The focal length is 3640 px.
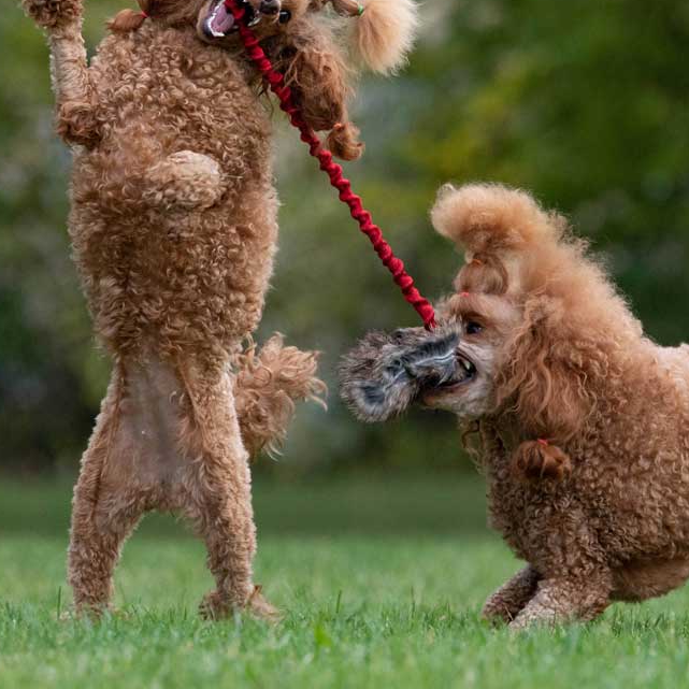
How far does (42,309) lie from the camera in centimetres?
4103

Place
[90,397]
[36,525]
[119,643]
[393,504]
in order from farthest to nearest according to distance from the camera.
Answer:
[90,397]
[393,504]
[36,525]
[119,643]

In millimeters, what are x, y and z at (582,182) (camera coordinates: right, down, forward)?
(2063, -1410, 31533)

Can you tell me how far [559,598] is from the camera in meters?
10.5

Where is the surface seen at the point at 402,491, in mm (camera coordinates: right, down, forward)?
(609, 1546, 38174)

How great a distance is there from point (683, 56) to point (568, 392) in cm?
2257

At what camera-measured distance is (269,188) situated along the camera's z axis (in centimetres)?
1072

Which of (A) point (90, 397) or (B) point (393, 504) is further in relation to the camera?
(A) point (90, 397)

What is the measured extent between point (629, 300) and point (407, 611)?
4.54 feet

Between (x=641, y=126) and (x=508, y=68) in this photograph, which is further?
(x=508, y=68)

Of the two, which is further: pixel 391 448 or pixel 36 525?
pixel 391 448

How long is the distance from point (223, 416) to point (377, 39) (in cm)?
125

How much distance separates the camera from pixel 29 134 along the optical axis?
134 feet

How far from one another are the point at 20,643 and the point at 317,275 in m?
31.2

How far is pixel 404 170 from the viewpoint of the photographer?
4310 cm

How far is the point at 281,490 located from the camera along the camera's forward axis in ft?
128

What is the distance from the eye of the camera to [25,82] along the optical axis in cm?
4047

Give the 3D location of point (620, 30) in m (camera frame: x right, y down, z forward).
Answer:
(2.40, -2.73, 31.56)

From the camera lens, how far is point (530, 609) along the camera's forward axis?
10519 millimetres

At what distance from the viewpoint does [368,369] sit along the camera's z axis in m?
10.4

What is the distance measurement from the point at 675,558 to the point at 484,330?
0.90 m

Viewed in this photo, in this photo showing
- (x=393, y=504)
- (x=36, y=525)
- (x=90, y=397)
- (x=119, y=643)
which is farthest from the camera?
(x=90, y=397)

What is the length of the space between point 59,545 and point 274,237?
11.1 metres
